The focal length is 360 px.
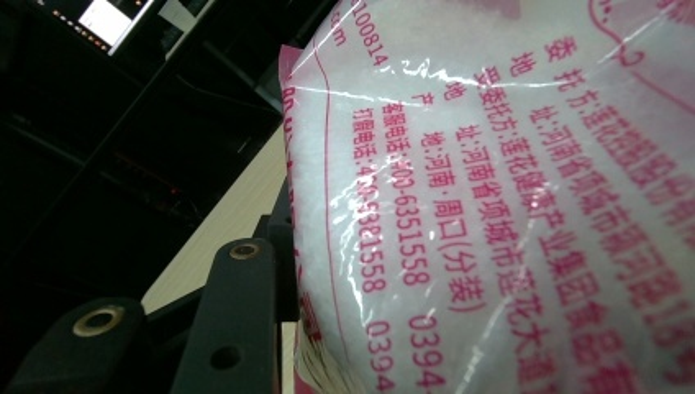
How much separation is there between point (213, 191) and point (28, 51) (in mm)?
922

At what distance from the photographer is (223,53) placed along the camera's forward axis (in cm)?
145.1

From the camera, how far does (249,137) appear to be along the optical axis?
211.9 centimetres

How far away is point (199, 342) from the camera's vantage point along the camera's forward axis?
58 millimetres

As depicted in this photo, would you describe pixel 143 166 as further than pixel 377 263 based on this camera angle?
Yes

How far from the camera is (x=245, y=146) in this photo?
7.014 ft

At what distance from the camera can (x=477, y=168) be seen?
73mm

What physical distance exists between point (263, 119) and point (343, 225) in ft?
6.479

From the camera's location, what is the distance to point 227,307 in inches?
2.60

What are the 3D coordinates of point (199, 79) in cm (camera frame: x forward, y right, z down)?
(165.0, -68.4, -54.4)

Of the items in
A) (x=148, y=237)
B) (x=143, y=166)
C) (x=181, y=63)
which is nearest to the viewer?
(x=181, y=63)

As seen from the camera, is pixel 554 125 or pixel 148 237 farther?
pixel 148 237

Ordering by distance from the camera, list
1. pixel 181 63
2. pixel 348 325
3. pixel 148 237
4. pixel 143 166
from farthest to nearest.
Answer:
1. pixel 143 166
2. pixel 148 237
3. pixel 181 63
4. pixel 348 325

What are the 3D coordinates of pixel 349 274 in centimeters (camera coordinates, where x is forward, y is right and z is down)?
(7.3, 0.1, 1.6)

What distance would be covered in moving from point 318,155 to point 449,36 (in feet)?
0.138

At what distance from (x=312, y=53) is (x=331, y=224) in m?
0.050

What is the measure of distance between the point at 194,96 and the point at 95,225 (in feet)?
2.495

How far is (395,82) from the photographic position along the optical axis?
8.8 centimetres

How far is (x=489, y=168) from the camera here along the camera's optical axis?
0.072 meters

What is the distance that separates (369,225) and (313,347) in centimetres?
3.0

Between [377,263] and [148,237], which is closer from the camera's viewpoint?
[377,263]

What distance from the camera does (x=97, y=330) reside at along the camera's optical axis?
0.062 metres

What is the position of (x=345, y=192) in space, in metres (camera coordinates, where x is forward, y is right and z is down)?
(0.082, 0.000, -0.001)
